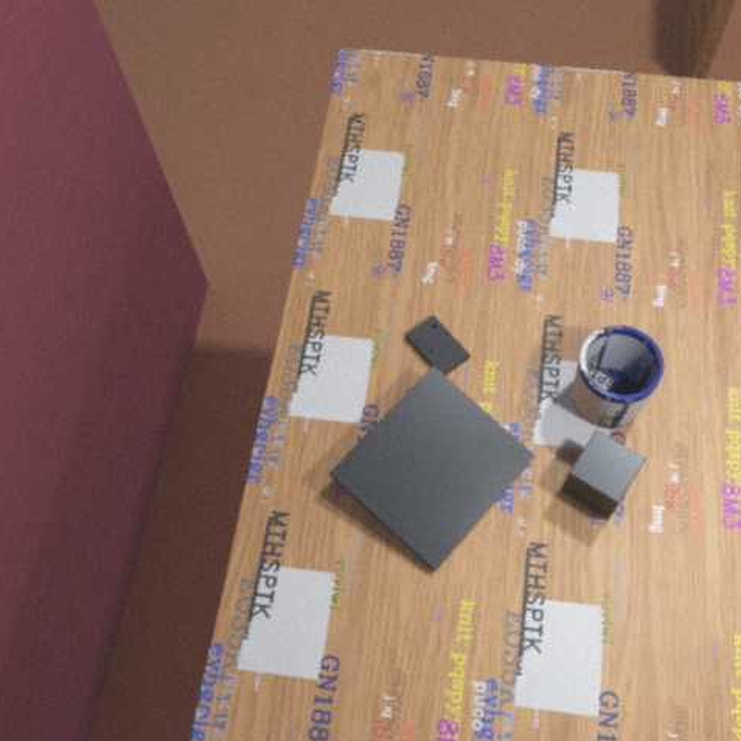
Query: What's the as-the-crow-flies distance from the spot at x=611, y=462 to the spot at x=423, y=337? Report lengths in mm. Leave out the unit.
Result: 252
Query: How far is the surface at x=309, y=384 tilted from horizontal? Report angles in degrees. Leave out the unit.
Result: 0
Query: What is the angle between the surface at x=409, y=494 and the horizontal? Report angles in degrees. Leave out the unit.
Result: 10
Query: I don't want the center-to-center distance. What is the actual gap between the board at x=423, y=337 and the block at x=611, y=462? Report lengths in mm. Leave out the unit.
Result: 163
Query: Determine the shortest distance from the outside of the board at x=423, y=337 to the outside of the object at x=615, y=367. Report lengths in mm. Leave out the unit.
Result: 116
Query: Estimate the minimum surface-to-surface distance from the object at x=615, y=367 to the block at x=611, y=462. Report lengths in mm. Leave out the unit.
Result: 25
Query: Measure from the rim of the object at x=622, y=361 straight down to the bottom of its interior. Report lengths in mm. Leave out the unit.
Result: 82
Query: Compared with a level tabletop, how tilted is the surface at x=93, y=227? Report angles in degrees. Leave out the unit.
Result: 90
